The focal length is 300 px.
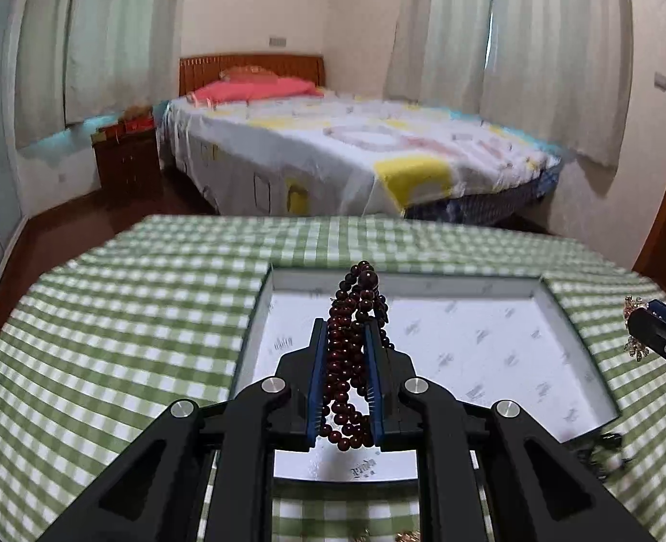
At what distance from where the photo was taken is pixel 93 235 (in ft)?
4.33

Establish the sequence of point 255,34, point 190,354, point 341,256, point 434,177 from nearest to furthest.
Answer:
point 190,354 → point 341,256 → point 434,177 → point 255,34

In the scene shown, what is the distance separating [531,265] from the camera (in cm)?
41.7

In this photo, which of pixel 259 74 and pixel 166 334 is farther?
pixel 259 74

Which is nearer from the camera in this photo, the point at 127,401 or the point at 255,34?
the point at 127,401

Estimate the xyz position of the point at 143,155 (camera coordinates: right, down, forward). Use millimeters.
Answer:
(-1258, -735, 1552)

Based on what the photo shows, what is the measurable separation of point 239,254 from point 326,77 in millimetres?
2729

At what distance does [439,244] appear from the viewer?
0.46 metres

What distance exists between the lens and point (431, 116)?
137.9 centimetres

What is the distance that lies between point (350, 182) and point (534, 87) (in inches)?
57.00

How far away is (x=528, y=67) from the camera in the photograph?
1065mm

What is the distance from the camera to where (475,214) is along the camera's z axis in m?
0.77

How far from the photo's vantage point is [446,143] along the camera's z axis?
2.668ft

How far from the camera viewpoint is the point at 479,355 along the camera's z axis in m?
0.26

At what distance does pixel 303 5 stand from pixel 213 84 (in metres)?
1.26

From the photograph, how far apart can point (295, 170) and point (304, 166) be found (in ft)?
0.12

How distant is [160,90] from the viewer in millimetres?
1583

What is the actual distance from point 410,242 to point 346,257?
0.13 metres

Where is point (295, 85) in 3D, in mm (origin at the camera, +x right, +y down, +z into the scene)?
(-288, -1344, 1857)

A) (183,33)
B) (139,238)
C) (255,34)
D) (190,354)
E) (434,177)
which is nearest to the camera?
(190,354)

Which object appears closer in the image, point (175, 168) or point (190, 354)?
point (190, 354)

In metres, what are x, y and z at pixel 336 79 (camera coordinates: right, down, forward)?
(0.016, -1.754, 2.328)

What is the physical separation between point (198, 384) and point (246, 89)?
199.9cm
